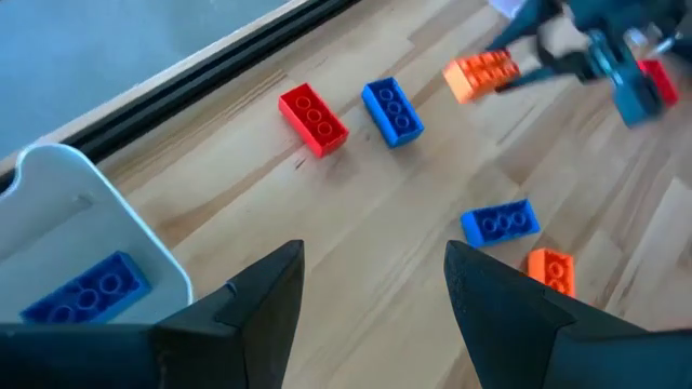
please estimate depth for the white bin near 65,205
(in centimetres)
25.2 centimetres
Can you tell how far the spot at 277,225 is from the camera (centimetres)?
29.4 centimetres
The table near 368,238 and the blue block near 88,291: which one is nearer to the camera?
the blue block
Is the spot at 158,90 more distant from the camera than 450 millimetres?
no
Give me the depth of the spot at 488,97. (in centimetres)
39.6 centimetres
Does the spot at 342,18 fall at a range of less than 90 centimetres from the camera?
yes
